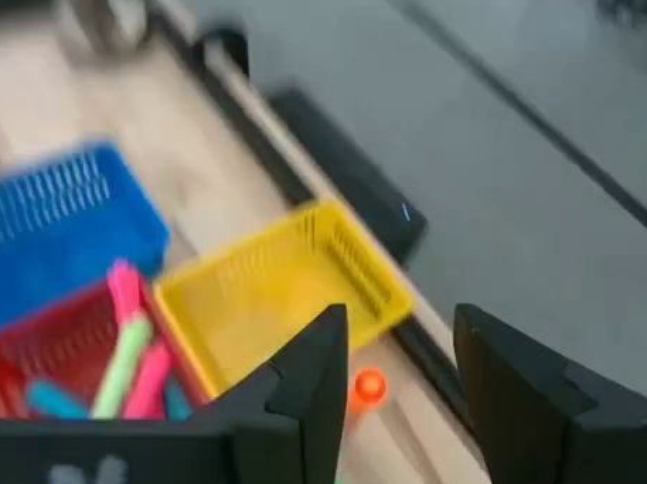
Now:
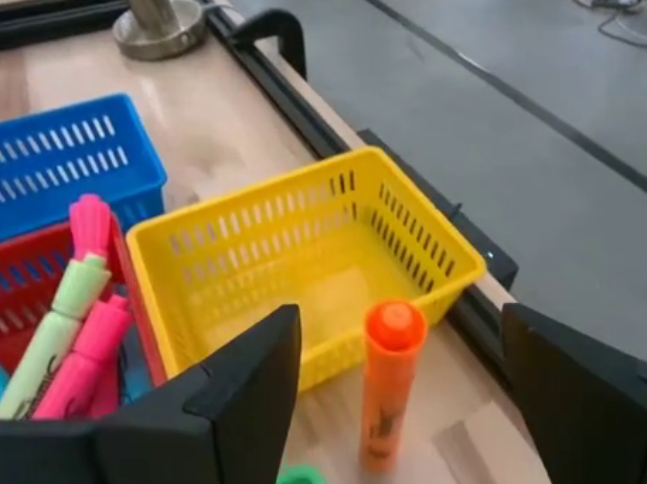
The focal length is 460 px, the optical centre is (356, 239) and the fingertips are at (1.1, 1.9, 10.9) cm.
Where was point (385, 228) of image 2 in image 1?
[339, 258]
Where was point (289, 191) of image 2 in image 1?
[267, 242]
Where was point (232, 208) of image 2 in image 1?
[227, 263]
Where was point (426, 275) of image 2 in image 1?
[374, 302]
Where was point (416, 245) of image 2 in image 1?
[364, 277]
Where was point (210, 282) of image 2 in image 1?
[217, 323]
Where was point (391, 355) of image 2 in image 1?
[369, 406]
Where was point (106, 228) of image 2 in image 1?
[137, 288]
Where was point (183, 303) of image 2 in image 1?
[203, 344]
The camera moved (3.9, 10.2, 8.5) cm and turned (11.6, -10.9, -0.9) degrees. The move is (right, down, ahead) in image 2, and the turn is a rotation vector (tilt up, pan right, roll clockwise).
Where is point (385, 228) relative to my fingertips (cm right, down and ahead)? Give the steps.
In image 1: (339, 258)
Lens distortion: small
Corrected for the turn = (339, 258) rotated by (-11.6, 10.9, 0.9) degrees = (427, 355)
Parallax in y = 355 - 228 = 127 px
Pixels from centre = 355 - 239 = 116 px
Depth = (focal length × move down - pixels from centre × move ahead) / parallax = (460 × 10.2 - 116 × 8.5) / 127 = (4692 - 986) / 127 = 3706 / 127 = 29.2 cm
Right of the camera = (x - centre x) × depth / focal length = (385 - 356) × 29.2 / 460 = 1.8 cm
Down from the camera = (y - centre y) × depth / focal length = (228 - 239) × 29.2 / 460 = -0.7 cm
Offset = (right, down, depth) - fingertips = (1.8, -0.7, 29.2) - (1.1, 1.9, 10.9) = (0.7, -2.6, 18.3) cm
Between the fingers? no
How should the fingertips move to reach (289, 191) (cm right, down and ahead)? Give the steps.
In image 1: (267, 242)
Lens distortion: small
Corrected for the turn = (267, 242) rotated by (-11.6, 10.9, 0.9) degrees = (354, 335)
Parallax in y = 335 - 191 = 144 px
Pixels from centre = 335 - 239 = 96 px
Depth = (focal length × move down - pixels from centre × move ahead) / parallax = (460 × 10.2 - 96 × 8.5) / 144 = (4692 - 816) / 144 = 3876 / 144 = 26.9 cm
Right of the camera = (x - centre x) × depth / focal length = (289 - 356) × 26.9 / 460 = -3.9 cm
Down from the camera = (y - centre y) × depth / focal length = (191 - 239) × 26.9 / 460 = -2.8 cm
Offset = (right, down, depth) - fingertips = (-3.9, -2.8, 26.9) - (1.1, 1.9, 10.9) = (-5.0, -4.7, 16.0) cm
Between the fingers? no
